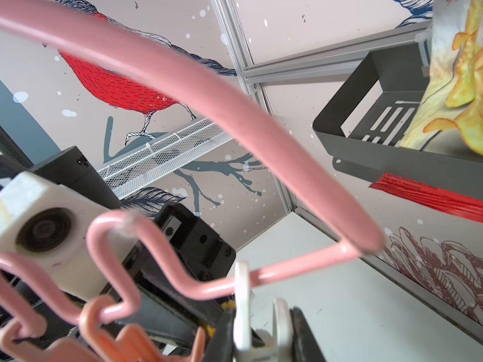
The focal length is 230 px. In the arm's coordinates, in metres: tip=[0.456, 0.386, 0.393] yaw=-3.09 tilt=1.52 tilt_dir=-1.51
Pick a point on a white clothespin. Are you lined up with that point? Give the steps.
White clothespin: pixel (243, 324)
Going straight down, the gripper lands: below the picture
Offset right in the picture: about 0.001 m
Offset up in the picture: about -0.016 m (measured in the arm's xy plane; from this camera angle, the point appears above the landing spot)
Picture right, in the arm's axes = (cos(yaw), sin(yaw)) = (cos(-3.09), sin(-3.09)) = (-0.999, -0.052)
Picture up, in the arm's axes = (-sin(yaw), cos(yaw)) = (0.052, -0.999)
Move = offset right * picture right + offset up * picture up = 0.001 * (-0.999, -0.052) + (-0.016) * (0.052, -0.999) = (-0.002, 0.016) m
Goal = tip + move = (0.456, 0.386) + (-0.002, 0.016) = (0.454, 0.402) m
Length of the move = sqrt((-0.002)^2 + 0.016^2) = 0.016 m
Lined up (within 0.02 m)? 0.016 < 0.02, so yes
